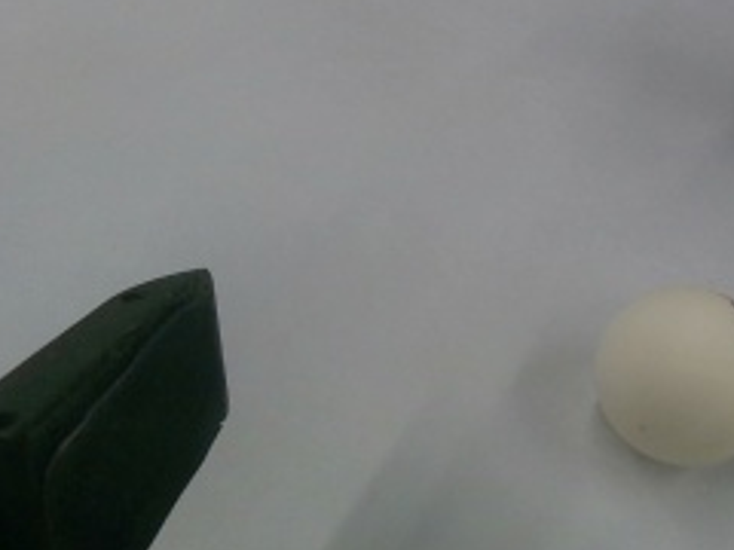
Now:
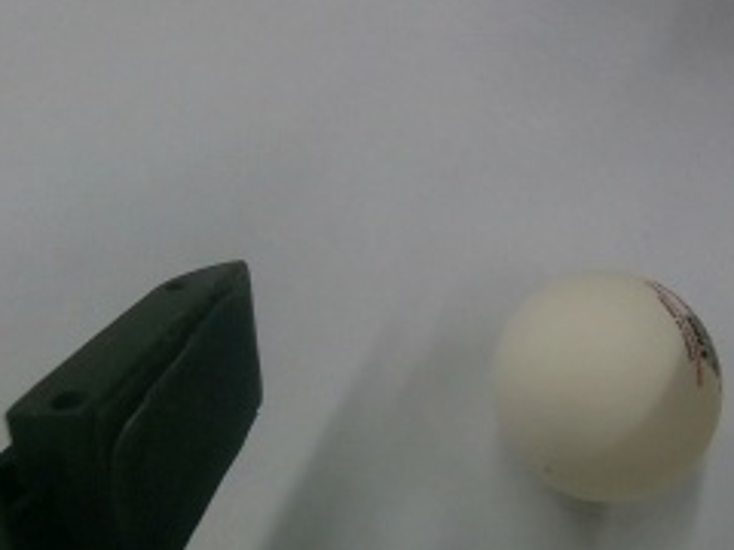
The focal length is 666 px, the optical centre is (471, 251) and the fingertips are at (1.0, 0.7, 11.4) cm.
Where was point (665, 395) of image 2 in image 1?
out of view
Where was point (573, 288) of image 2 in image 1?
[662, 294]
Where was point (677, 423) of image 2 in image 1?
out of view
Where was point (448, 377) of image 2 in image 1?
[548, 374]
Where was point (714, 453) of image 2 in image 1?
out of view
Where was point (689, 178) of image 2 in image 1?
out of view
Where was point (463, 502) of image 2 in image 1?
[561, 464]
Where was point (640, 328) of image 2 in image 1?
[715, 322]
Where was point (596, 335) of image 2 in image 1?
[682, 325]
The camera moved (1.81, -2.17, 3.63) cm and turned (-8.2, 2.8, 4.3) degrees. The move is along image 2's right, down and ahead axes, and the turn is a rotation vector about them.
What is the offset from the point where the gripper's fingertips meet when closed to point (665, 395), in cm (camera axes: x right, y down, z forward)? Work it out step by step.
In image 1: out of view, so can't triangulate
Depth by eye: about 10.4 cm
Right of the camera = (x - centre x) * depth / focal length = (665 - 471) * 10.4 / 666 = 3.0 cm
Down from the camera = (y - centre y) * depth / focal length = (395 - 251) * 10.4 / 666 = 2.2 cm
From the fingertips = (right, down, depth) - fingertips = (3.0, 2.2, 10.4) - (1.0, 0.7, 11.4) = (2.0, 1.5, -1.0) cm
Between the fingers? maybe
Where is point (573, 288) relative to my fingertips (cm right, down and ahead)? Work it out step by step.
In image 1: (662, 294)
Lens distortion: small
With the camera's turn undone = (662, 294) rotated by (8.2, -2.8, -4.3) degrees = (627, 186)
Disparity in y = 186 - 288 = -102 px
Pixels from centre = 186 - 251 = -65 px
Depth = (focal length * move down - pixels from centre * move ahead) / disparity = (666 * (-2.17) - (-65) * 3.63) / (-102) = (-1445.22 - (-235.95)) / (-102) = -1209.27 / (-102) = 11.9 cm
Right of the camera = (x - centre x) * depth / focal length = (573 - 471) * 11.9 / 666 = 1.8 cm
Down from the camera = (y - centre y) * depth / focal length = (288 - 251) * 11.9 / 666 = 0.7 cm
From the fingertips = (right, down, depth) - fingertips = (1.8, 0.7, 11.9) - (1.0, 0.7, 11.4) = (0.8, 0.0, 0.5) cm
Between the fingers? maybe
